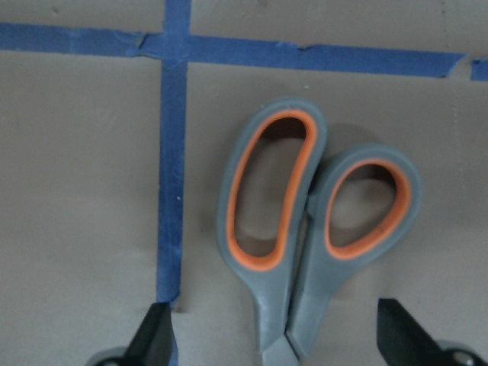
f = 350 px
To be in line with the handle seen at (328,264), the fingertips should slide 0.022 meters to the right.
